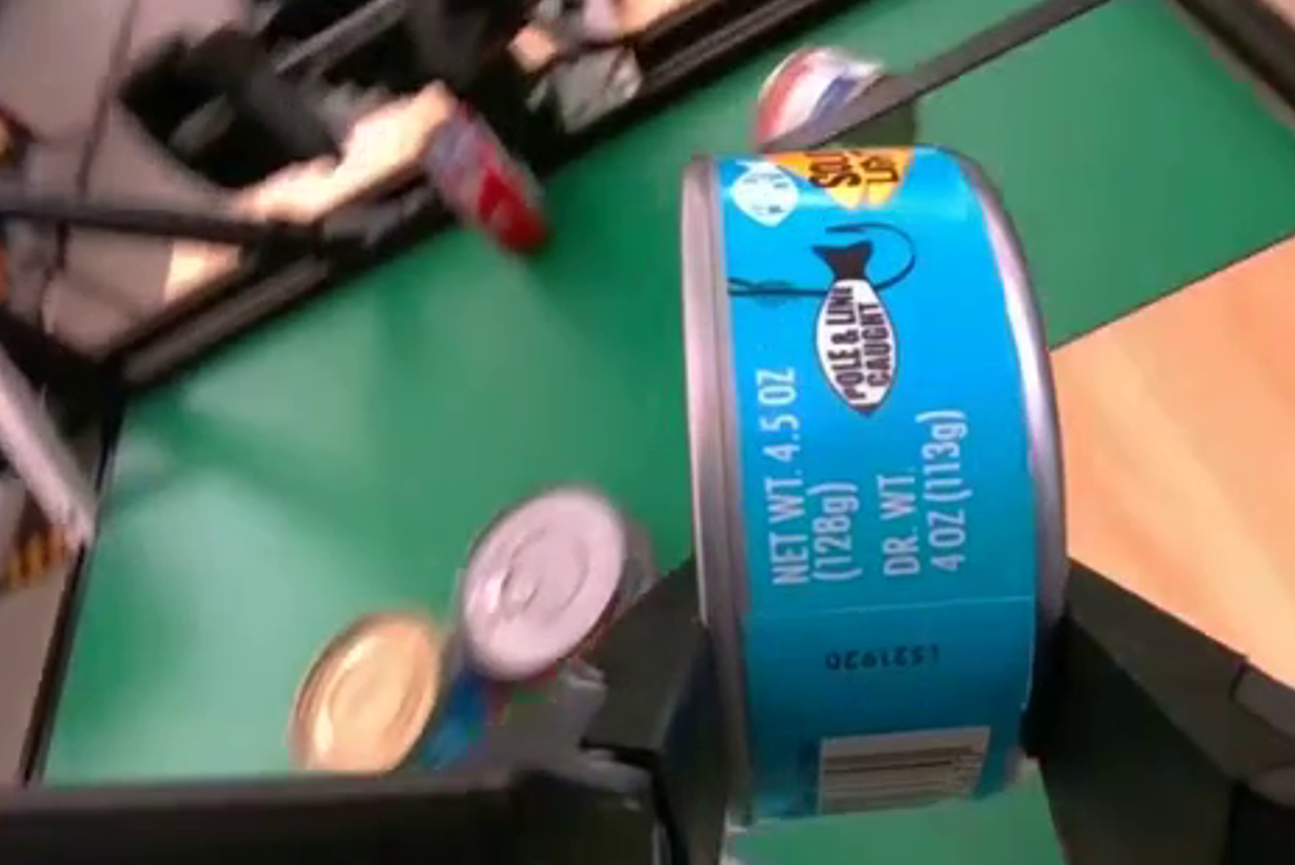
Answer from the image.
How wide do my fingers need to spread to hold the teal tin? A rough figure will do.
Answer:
4 cm
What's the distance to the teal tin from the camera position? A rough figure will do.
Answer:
9 cm
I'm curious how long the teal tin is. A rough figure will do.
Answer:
7 cm
